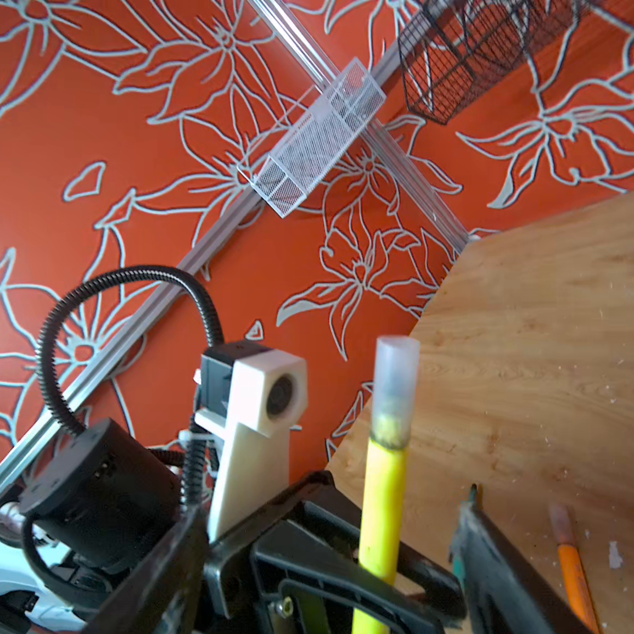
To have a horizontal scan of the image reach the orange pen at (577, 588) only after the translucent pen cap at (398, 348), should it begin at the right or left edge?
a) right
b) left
b) left
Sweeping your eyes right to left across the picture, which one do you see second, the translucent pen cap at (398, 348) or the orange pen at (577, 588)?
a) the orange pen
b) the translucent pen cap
b) the translucent pen cap
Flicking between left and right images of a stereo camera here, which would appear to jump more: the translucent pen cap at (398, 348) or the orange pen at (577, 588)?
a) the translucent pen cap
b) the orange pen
a) the translucent pen cap
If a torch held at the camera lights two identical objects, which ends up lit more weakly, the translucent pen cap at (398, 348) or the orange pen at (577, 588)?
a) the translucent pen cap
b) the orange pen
b) the orange pen
